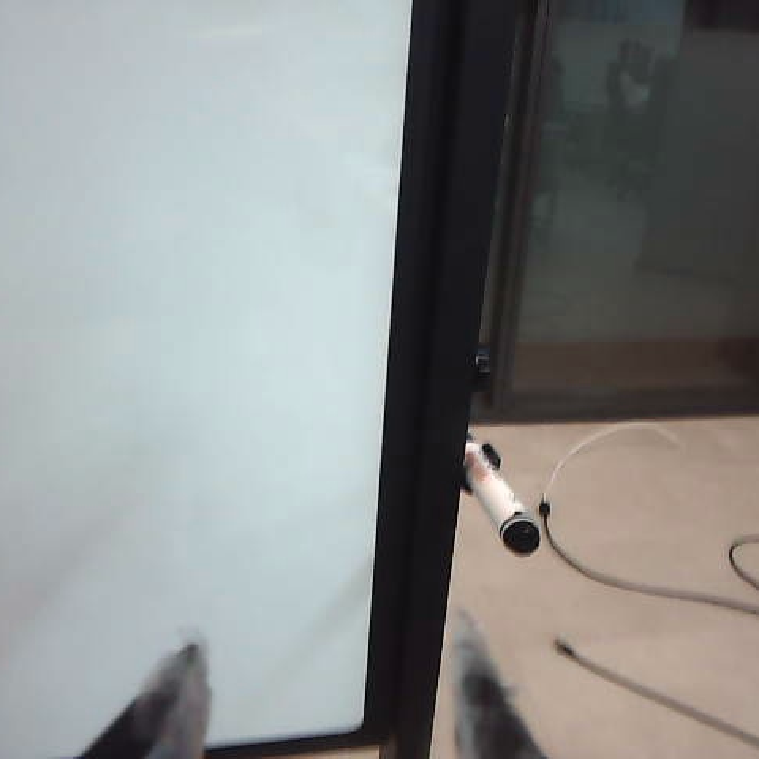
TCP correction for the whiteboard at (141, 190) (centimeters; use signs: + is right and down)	(-9.0, -0.1)
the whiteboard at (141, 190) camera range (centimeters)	26.7
